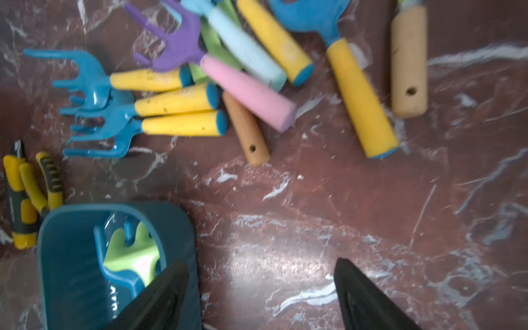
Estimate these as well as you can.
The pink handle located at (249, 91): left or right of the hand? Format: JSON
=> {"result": "left"}
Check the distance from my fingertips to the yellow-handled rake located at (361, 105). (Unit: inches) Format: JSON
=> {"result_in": 5.8}
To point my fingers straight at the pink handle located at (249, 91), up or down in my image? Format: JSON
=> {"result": "up"}
